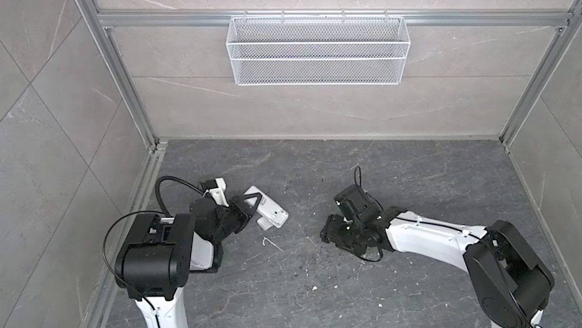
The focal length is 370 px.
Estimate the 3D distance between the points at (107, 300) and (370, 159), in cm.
81.5
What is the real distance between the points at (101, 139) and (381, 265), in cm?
81.1
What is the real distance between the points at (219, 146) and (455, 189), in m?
0.749
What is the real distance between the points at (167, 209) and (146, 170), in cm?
45.6
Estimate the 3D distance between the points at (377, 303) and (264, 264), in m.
0.296
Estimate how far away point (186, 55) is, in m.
1.033
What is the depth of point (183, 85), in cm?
110.6
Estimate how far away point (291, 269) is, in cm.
94.2
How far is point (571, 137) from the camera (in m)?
0.996
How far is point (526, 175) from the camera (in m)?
1.197
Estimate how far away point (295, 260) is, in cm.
95.8
